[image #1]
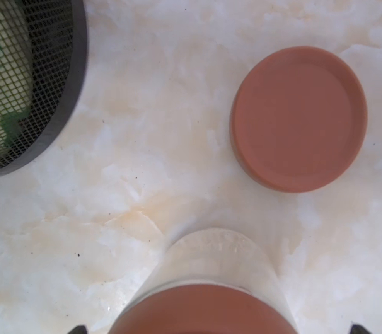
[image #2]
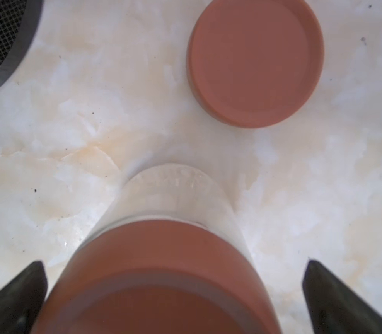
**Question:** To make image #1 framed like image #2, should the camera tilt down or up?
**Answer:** down

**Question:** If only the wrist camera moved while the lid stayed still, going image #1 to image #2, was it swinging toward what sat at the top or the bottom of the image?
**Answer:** the bottom

